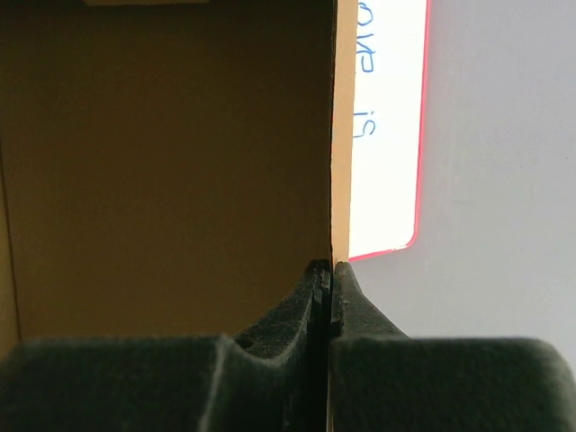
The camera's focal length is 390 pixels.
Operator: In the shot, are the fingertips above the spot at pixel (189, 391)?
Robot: Yes.
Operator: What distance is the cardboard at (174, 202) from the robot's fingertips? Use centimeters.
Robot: About 10.0 cm from the cardboard at (174, 202).
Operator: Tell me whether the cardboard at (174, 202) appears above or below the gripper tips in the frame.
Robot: In the frame, the cardboard at (174, 202) is above the gripper tips.
